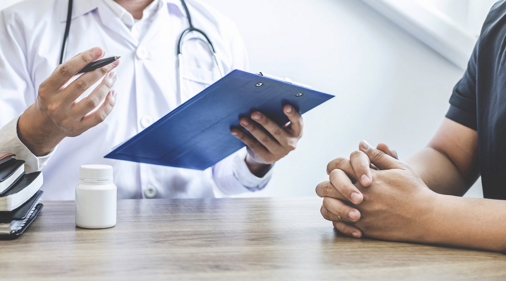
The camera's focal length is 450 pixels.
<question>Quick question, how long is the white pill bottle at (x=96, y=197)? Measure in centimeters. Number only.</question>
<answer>8.0</answer>
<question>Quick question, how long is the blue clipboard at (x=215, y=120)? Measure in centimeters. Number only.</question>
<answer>35.7</answer>
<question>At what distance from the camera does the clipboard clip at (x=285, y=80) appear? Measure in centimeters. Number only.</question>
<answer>63.6</answer>
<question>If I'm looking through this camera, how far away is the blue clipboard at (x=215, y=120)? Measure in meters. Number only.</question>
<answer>0.699</answer>
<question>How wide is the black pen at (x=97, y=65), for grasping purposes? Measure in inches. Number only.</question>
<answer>0.4</answer>
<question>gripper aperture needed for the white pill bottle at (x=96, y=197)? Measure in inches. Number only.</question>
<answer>2.0</answer>
